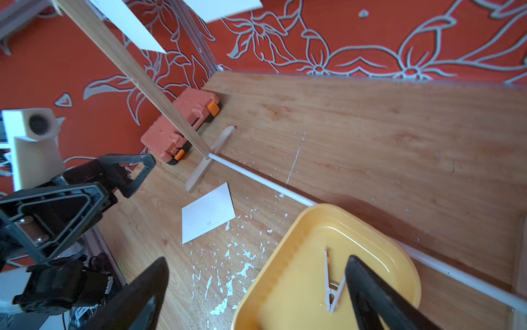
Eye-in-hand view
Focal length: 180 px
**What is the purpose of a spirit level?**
Checking whether a surface is level or plumb.

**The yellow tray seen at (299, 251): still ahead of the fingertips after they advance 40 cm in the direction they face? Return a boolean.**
false

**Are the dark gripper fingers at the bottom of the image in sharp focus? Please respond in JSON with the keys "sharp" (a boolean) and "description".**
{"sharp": false, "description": "The dark fingers at the bottom edge appear soft and blurred."}

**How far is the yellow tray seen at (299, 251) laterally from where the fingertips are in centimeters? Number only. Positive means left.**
-7.4

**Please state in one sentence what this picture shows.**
The picture shows a wooden table holding a yellow tray, a white card, scattered white scraps and a red case, with black and white robotic equipment at the left and a red floral wall behind.

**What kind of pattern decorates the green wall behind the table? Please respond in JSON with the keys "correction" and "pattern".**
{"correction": "The wall is red, not green.", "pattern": "pale outlines of flowers and curling stems"}

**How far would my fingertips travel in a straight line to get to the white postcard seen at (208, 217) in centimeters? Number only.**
38.5

